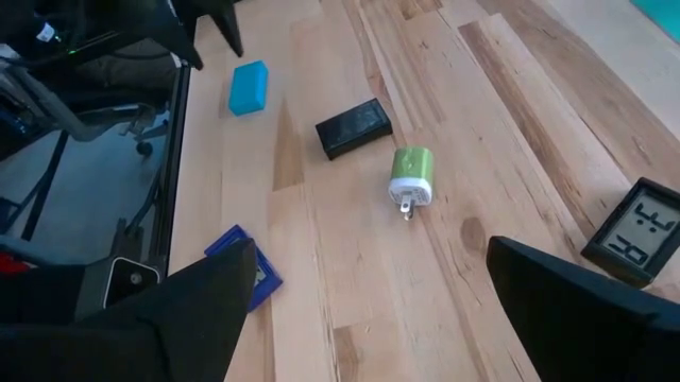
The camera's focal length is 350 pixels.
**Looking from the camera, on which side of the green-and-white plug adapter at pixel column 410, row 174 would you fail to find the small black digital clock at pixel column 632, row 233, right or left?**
left

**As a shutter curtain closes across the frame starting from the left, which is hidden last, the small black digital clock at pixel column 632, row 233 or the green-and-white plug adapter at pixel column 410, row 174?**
the small black digital clock

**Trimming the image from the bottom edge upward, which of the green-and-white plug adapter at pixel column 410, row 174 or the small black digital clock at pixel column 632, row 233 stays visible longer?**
the green-and-white plug adapter

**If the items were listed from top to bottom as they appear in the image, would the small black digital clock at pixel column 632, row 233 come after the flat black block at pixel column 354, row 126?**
yes

